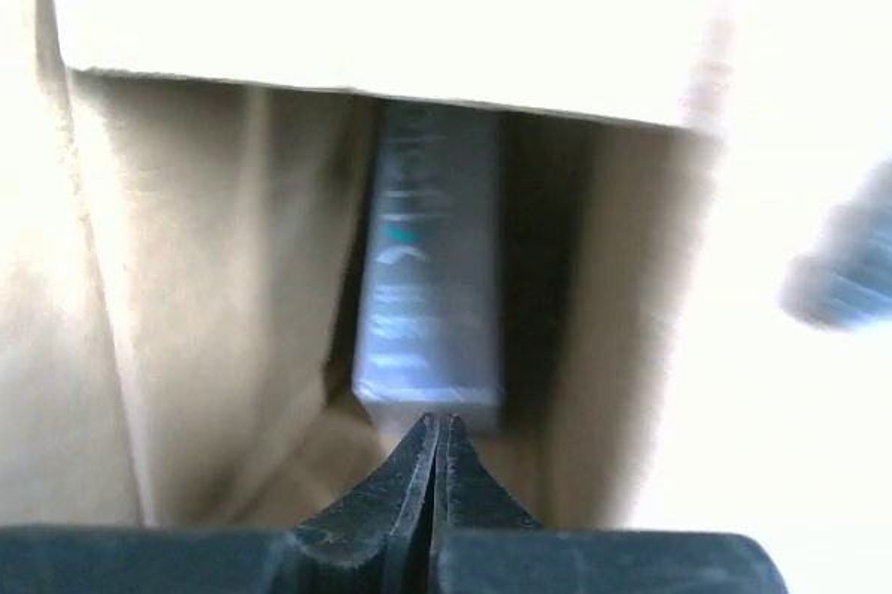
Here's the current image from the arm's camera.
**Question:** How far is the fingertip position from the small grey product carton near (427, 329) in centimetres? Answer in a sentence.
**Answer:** The separation between the fingertips and the small grey product carton measures 5.2 cm.

